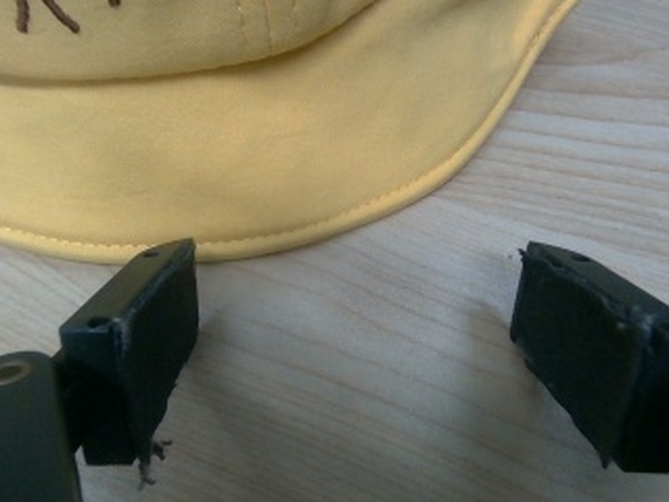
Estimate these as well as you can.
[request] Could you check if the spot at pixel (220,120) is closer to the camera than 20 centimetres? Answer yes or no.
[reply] yes
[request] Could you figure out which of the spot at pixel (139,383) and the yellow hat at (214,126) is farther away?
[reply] yellow hat at (214,126)
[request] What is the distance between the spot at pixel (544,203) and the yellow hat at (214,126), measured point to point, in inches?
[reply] 3.4
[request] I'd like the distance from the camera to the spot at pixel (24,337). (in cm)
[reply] 10.0
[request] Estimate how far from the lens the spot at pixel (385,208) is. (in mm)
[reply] 117
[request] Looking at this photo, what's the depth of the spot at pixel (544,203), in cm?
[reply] 12.4
